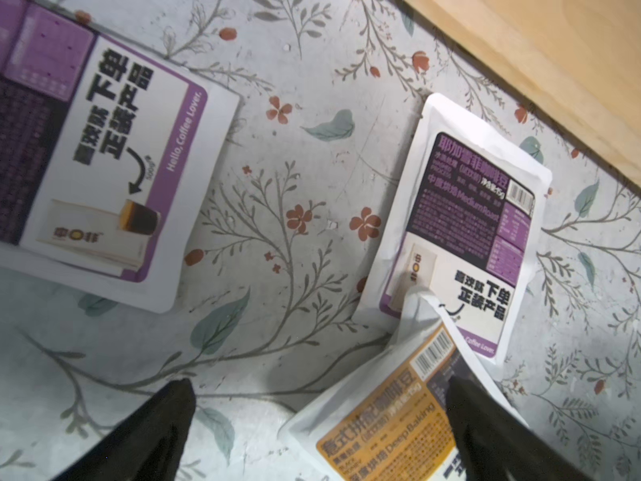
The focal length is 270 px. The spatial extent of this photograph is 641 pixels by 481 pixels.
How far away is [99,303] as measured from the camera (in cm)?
10.5

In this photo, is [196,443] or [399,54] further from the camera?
[399,54]

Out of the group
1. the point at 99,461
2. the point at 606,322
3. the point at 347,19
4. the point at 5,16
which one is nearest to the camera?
the point at 99,461

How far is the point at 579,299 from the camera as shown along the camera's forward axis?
18.4 cm

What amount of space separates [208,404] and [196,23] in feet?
0.515

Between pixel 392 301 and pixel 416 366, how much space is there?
29mm

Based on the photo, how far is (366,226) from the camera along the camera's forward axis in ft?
0.461

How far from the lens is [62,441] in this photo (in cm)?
10.1

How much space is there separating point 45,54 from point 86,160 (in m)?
0.035

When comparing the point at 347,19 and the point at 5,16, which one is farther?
the point at 347,19

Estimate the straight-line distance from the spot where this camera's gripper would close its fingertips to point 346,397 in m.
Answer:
0.026

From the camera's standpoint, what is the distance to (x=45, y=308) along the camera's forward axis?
0.100 m

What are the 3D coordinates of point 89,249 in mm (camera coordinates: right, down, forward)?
(-83, 3, 95)

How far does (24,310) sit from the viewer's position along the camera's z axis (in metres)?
0.098

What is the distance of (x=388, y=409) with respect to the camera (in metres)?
0.117

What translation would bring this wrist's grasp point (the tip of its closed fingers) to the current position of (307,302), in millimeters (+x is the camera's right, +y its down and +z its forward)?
(-5, -22, 35)

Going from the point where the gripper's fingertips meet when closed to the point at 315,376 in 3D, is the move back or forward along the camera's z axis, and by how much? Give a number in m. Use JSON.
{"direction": "forward", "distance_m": 0.035}

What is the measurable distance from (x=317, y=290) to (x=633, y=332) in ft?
0.795

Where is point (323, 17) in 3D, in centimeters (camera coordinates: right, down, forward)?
(0.1, -10.5, 13.6)

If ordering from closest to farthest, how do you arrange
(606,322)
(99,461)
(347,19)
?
(99,461) → (347,19) → (606,322)

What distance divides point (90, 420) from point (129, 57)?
5.19 inches

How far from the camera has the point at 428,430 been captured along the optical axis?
12.2cm

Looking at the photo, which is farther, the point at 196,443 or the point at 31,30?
the point at 196,443

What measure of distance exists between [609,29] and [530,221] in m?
0.120

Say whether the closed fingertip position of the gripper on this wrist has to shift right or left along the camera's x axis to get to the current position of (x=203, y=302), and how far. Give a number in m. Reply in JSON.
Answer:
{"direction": "left", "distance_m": 0.050}

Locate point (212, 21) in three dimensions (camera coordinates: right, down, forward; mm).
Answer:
(-49, -92, 120)

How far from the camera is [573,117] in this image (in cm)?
15.4
